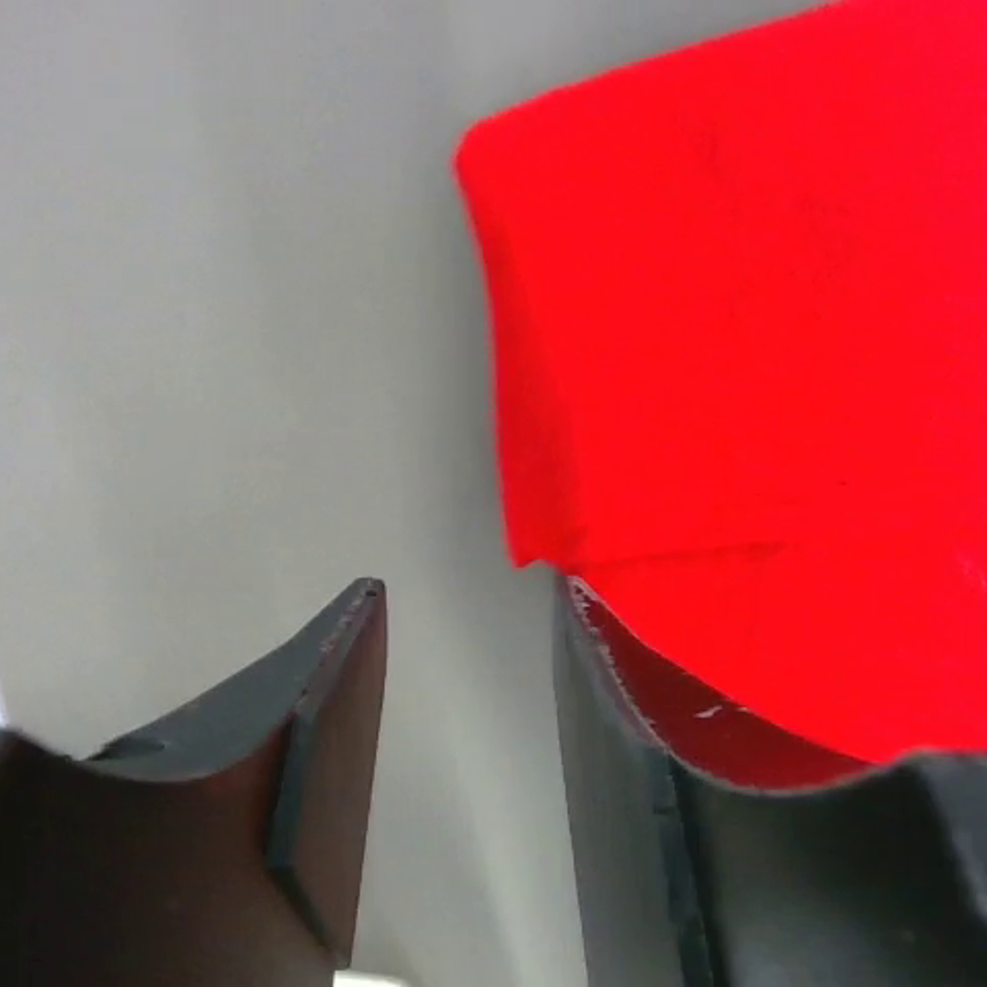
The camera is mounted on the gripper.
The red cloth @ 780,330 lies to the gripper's right.
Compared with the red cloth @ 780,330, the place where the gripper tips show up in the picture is lower.
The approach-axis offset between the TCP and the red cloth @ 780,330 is 5.4 centimetres.
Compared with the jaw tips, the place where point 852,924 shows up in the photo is lower.
